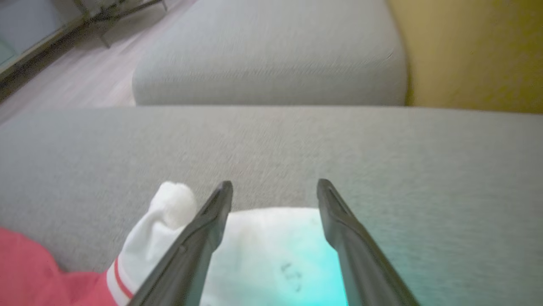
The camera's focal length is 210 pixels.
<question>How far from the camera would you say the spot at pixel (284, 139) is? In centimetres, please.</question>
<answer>around 18.6 centimetres</answer>
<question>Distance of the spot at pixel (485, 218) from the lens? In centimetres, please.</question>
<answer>around 11.8 centimetres</answer>
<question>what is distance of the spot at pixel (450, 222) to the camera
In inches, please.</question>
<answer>around 4.7 inches</answer>
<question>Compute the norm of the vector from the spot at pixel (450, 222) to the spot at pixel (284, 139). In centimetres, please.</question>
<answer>around 12.9 centimetres</answer>
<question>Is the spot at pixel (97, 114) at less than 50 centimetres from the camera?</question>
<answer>yes</answer>
